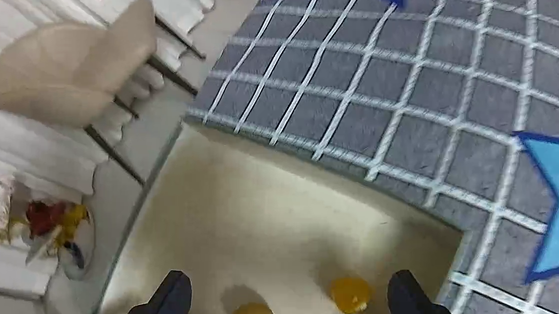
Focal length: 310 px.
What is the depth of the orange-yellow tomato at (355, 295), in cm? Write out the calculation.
Actual size ≈ 2.1 cm
Opposite edges: (331, 295), (371, 295)
Size in the image = 371 − 331 = 40 px
Distance from the camera = focal length × actual size / size in the image = 310 × 2.1 / 40 = 16.3 cm
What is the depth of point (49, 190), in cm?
118.5
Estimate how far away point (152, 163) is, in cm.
117.9
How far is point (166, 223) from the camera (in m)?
0.239
